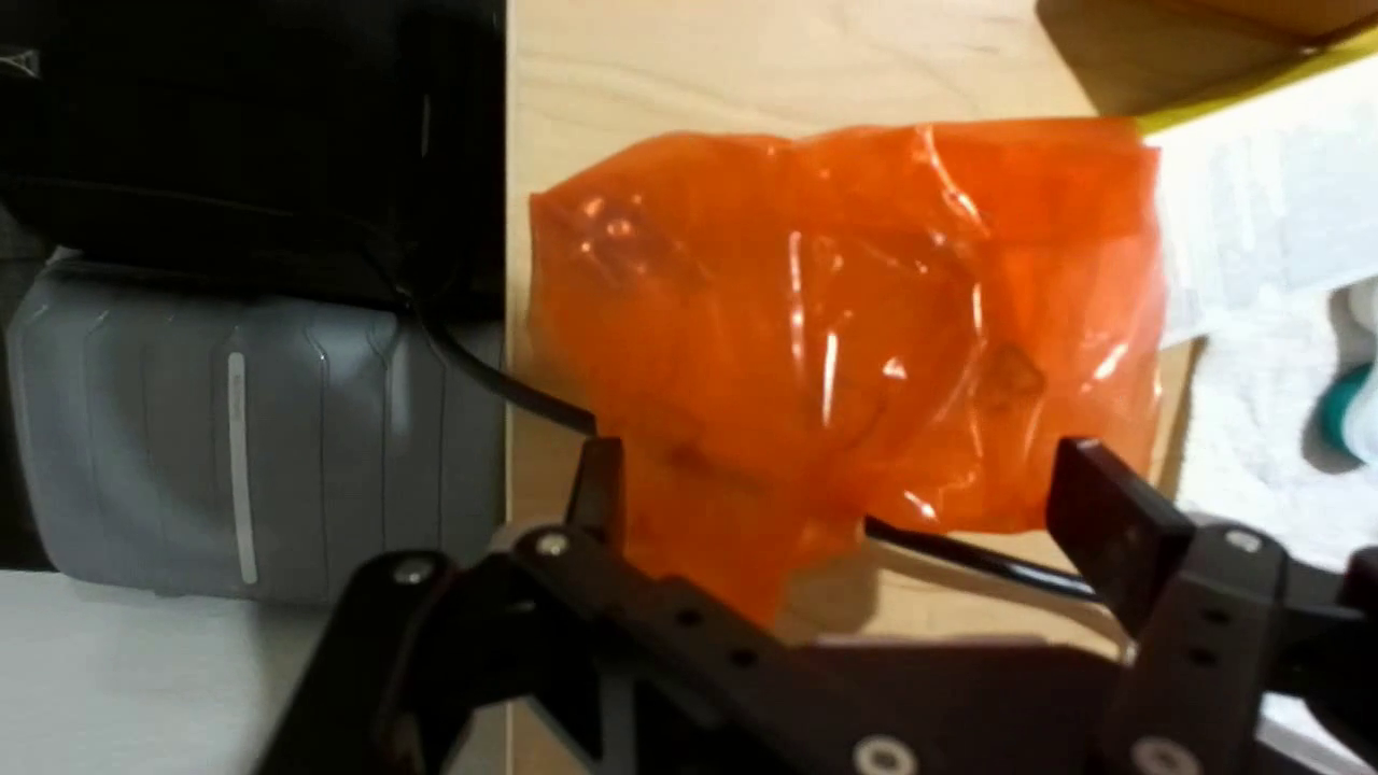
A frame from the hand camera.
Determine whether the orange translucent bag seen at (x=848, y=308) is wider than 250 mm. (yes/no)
no

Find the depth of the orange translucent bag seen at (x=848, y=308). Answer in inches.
6.7

